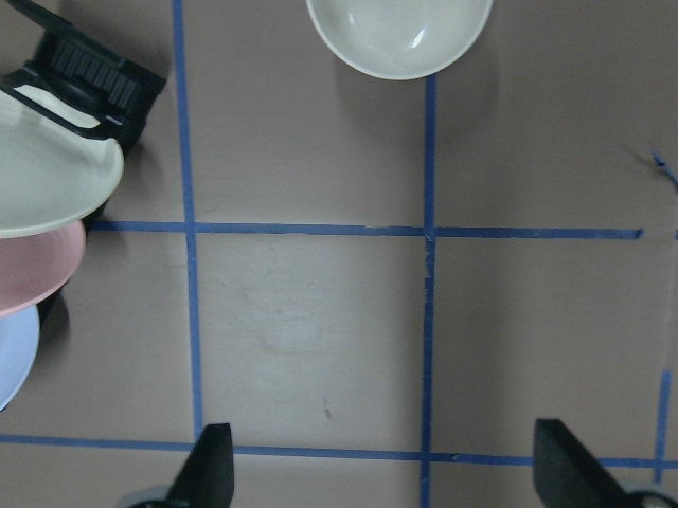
what sideways move puts the gripper in line with the plate seen at column 38, row 264?
left 28.0 cm
Should the gripper go up or down in the onboard camera view so it's aimed squarely at the plate seen at column 38, row 264?
up
How much approach distance remains between the fingertips and the plate seen at column 38, row 264?
27.1 cm
